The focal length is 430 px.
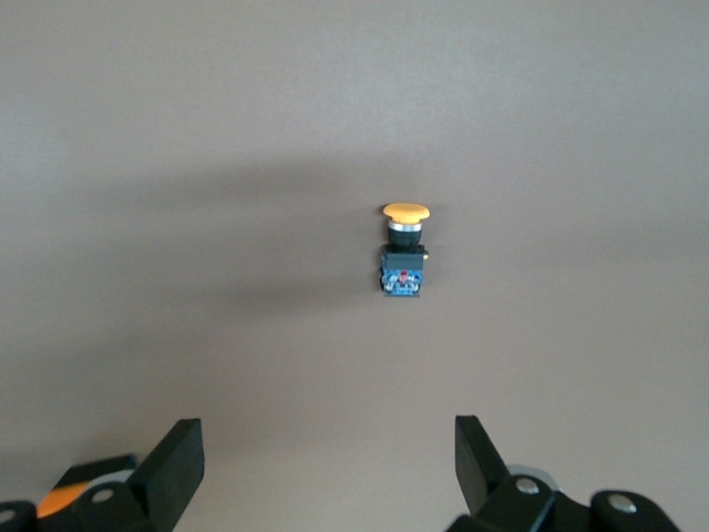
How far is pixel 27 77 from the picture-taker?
332 mm

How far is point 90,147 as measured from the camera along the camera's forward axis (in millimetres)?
349

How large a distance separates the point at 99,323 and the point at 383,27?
0.359 m

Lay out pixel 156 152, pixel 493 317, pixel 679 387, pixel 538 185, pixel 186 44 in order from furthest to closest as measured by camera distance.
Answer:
pixel 679 387 → pixel 493 317 → pixel 538 185 → pixel 156 152 → pixel 186 44

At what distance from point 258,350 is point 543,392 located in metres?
0.292

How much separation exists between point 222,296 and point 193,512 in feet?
0.842

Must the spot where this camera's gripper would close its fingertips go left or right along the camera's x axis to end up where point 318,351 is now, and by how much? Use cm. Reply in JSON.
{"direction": "left", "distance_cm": 2.6}

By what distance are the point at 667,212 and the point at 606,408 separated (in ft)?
0.687

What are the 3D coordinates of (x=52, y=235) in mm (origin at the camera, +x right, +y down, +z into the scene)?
(-264, -28, 368)

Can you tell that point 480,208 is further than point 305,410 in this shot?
No

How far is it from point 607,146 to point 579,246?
0.295ft

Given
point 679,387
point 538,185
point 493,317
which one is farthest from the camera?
point 679,387

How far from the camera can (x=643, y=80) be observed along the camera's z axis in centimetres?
35.4

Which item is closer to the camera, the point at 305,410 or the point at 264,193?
the point at 264,193

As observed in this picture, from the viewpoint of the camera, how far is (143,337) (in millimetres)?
400

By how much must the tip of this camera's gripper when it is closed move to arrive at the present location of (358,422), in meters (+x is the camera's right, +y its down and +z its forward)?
(0.012, 0.099, 0.275)

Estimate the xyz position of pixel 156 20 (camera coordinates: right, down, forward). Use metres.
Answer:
(-0.153, -0.189, 0.325)

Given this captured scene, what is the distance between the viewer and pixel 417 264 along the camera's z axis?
0.368 m

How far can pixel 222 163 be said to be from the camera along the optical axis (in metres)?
0.358

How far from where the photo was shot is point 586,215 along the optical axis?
386 mm

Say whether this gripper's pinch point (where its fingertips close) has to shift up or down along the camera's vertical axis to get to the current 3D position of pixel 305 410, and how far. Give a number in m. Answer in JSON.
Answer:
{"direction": "down", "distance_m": 0.084}

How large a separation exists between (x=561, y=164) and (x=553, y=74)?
74 mm

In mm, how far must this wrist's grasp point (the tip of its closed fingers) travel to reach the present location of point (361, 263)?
235

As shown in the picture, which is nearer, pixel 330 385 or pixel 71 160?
pixel 71 160

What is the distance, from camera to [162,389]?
417 millimetres

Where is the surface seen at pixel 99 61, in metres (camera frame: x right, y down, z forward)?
(-0.201, -0.161, 0.331)

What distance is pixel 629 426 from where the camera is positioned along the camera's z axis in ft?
1.500
